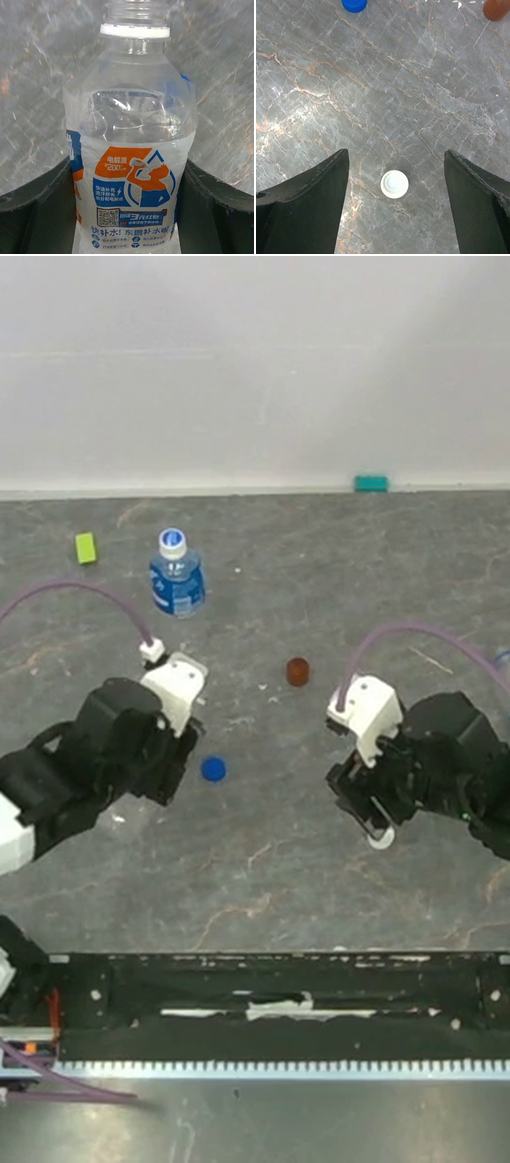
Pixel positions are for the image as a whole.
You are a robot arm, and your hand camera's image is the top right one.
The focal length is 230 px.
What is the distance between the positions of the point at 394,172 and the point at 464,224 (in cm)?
16.8

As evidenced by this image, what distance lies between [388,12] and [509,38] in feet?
0.51

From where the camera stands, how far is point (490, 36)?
276 mm

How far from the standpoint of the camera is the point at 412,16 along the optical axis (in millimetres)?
277

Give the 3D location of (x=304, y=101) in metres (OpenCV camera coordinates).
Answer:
(-0.090, -0.029, 0.273)

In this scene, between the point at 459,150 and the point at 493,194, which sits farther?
the point at 459,150

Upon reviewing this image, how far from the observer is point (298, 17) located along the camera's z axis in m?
0.28

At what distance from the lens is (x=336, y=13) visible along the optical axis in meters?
0.28

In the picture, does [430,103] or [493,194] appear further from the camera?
[430,103]

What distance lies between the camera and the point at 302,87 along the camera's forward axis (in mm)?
274

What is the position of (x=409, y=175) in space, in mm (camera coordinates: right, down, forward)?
(31, 57, 270)

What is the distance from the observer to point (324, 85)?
27.4 centimetres

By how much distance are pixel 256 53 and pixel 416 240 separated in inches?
11.38

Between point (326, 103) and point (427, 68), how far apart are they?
127mm

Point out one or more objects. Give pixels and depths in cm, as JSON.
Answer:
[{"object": "whitish cap", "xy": [394, 184], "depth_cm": 26.6}]

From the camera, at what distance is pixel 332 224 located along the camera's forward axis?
0.367 ft

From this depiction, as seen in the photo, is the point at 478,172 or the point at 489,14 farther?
the point at 489,14

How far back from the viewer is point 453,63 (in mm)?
275
